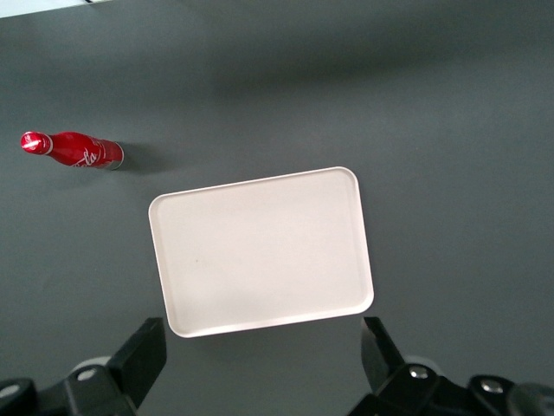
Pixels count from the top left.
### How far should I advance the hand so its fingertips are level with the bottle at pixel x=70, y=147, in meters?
0.329m

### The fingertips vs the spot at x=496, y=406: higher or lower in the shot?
Higher

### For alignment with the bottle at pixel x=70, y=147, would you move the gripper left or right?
Left

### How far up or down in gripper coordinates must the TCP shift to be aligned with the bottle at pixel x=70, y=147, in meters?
Up 0.098m

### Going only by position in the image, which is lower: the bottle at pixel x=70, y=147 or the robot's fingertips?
The robot's fingertips

